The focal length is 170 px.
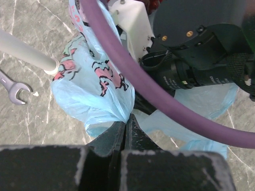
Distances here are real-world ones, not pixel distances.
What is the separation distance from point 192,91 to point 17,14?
433 millimetres

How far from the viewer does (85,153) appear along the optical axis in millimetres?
35

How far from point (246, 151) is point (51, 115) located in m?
0.402

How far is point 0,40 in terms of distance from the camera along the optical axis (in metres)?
0.213

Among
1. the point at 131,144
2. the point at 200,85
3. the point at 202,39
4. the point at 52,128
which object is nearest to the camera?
the point at 131,144

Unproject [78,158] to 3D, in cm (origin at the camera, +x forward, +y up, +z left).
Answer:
(3.3, -1.2, 0.9)

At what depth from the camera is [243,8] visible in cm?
10.1

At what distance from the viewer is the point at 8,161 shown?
33 millimetres

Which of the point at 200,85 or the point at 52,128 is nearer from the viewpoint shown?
the point at 200,85

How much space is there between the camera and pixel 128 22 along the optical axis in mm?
181

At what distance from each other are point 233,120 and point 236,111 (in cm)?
1.9

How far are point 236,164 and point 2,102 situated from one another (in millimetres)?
505

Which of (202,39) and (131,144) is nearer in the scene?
(131,144)

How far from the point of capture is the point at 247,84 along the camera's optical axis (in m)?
0.154

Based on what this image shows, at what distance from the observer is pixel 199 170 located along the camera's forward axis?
3.1 cm

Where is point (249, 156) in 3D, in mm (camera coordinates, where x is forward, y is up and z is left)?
(318, -119, -236)

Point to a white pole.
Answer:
[6, 43]

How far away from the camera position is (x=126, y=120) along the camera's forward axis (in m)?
0.122

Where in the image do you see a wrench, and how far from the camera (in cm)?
(2, 79), 39.0 cm
